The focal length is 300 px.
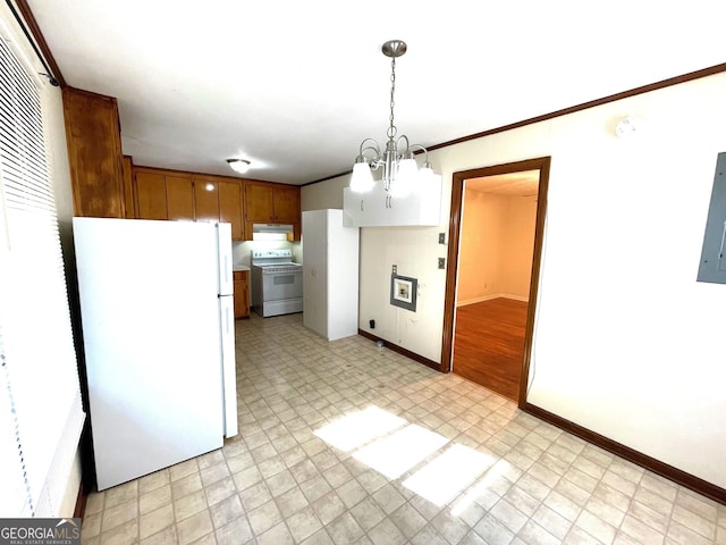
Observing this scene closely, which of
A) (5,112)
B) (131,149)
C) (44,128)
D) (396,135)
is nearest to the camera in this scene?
(5,112)

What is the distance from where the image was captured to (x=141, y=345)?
70.8 inches

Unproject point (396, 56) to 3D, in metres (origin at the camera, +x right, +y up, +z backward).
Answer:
(0.17, 1.12, -1.56)

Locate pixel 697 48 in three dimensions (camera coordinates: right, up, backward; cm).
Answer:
(165, 111, -148)

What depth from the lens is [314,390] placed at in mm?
2883

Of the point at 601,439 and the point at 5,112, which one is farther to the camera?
the point at 601,439

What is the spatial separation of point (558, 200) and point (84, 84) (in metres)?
3.38

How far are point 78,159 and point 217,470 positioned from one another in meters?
2.22

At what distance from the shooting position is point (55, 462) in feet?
3.88

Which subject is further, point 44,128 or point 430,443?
point 430,443

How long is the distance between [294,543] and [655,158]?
2.98 m

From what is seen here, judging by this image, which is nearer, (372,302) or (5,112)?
(5,112)

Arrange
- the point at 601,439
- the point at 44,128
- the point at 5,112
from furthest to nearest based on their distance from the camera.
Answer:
the point at 601,439 > the point at 44,128 > the point at 5,112

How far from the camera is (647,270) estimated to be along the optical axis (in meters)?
1.92

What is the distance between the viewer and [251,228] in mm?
5367

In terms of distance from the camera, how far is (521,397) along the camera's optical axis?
261 centimetres

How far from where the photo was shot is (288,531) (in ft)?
5.05

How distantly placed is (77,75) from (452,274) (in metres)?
3.20

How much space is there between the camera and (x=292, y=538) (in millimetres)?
1501

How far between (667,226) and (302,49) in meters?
2.36

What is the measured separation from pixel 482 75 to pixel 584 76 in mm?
600

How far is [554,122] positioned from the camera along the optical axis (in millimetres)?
2283

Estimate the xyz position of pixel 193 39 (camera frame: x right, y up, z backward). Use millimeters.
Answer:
(-838, 1152, -1484)
